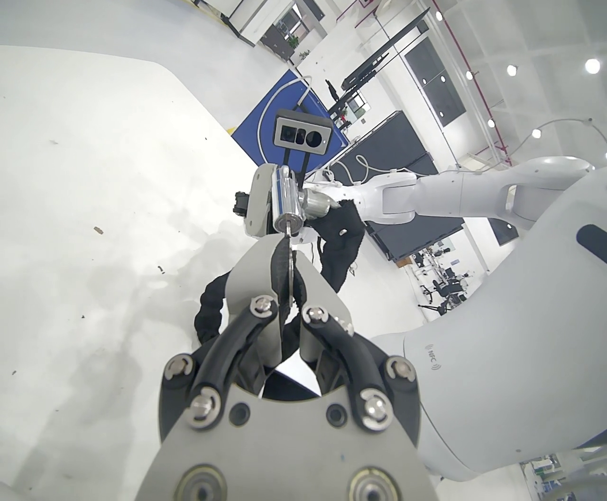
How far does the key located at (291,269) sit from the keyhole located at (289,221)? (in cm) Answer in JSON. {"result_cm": 4.1}
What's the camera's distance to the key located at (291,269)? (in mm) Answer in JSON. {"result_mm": 121}
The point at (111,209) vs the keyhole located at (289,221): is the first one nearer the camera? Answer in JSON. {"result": false}
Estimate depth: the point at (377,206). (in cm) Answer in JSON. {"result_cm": 48.5}
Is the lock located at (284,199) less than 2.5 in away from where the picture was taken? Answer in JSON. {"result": false}
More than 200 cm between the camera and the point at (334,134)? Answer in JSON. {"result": false}
